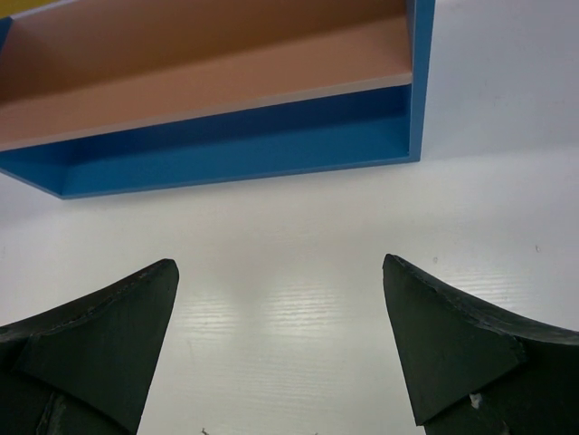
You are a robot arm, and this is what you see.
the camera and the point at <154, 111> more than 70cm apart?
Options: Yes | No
No

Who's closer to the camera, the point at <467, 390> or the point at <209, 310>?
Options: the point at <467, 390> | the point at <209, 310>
the point at <467, 390>

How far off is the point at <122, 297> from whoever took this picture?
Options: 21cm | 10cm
10cm

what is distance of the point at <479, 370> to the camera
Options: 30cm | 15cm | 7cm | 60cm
7cm

